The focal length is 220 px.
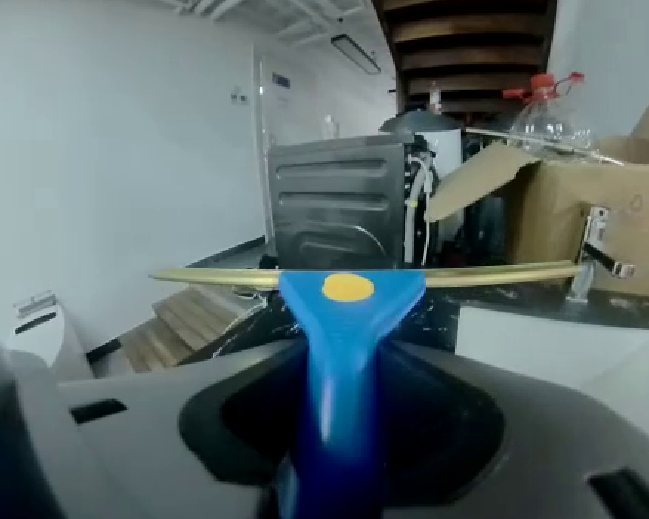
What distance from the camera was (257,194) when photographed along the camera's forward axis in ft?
7.554

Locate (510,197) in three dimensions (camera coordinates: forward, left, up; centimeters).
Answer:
(42.7, -45.6, 14.2)

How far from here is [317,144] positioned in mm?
635

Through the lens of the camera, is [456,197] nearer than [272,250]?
Yes

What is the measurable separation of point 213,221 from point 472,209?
6.812ft

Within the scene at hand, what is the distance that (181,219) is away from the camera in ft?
5.466

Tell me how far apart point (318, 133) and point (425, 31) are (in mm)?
1944

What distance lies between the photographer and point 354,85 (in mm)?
3238

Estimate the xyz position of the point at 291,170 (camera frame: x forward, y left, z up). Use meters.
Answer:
(0.725, 0.115, 0.301)

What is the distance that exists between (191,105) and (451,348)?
221.5 cm

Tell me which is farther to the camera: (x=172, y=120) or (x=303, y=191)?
(x=172, y=120)

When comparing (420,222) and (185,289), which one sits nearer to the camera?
(420,222)

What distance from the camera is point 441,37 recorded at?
1.062 meters

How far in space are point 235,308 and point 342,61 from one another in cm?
384.0

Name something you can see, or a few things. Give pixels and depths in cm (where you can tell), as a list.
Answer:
- grey metal cabinet (334, 201): 67.8 cm
- blue handle (340, 401)
- long yellowish blade (493, 274)
- faucet (596, 249)

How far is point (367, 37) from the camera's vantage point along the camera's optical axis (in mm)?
2097

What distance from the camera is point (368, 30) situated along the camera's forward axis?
1.916m

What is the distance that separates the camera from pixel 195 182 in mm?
1701
